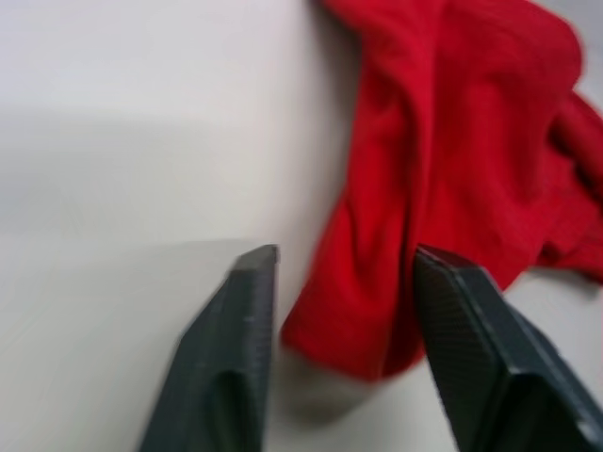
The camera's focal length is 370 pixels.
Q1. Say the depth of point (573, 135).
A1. Point (573, 135) is at a depth of 14.0 centimeters.

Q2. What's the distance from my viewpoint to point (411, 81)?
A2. Point (411, 81) is at a depth of 10.6 centimeters.

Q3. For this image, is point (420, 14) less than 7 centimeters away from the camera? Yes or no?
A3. No.

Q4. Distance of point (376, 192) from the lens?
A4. The camera is separated from point (376, 192) by 9.9 centimeters.

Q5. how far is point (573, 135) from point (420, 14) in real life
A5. distance from point (420, 14) to point (573, 135) is roughly 7.5 centimeters

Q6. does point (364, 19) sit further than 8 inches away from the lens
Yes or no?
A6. No.

